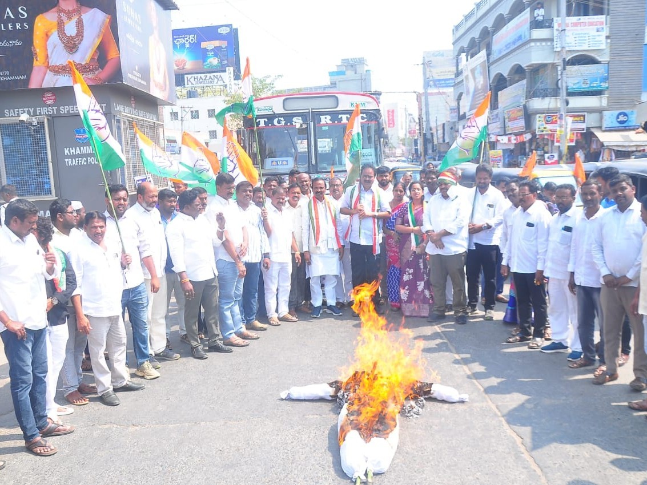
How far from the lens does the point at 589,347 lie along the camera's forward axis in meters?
5.33

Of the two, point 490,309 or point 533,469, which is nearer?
point 533,469

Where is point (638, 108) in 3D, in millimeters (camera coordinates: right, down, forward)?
(8522, -3643, 14441)

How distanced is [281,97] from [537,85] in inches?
861

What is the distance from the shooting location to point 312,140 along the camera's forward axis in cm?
1070

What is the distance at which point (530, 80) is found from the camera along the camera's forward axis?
1131 inches

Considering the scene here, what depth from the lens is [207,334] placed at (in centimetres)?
701

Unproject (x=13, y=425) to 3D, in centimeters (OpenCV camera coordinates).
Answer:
(-265, 157, 456)

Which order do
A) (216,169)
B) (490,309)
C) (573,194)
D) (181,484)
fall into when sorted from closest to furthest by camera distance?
(181,484) → (573,194) → (490,309) → (216,169)

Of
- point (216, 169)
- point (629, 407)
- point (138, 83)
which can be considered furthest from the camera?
point (138, 83)

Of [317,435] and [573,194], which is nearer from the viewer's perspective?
[317,435]

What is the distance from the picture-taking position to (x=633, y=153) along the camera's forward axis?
21728 mm

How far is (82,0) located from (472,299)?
31.7 ft

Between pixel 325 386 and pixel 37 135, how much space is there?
9335 millimetres

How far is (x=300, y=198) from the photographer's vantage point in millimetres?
7942

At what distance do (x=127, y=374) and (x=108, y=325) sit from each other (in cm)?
61

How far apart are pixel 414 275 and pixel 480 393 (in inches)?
109

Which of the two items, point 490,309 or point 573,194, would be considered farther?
point 490,309

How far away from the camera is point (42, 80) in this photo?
425 inches

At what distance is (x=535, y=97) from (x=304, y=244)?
956 inches

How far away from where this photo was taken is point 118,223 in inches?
210

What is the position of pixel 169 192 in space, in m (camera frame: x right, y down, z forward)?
(-1.80, -0.58, 6.22)

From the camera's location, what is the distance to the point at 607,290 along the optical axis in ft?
16.1
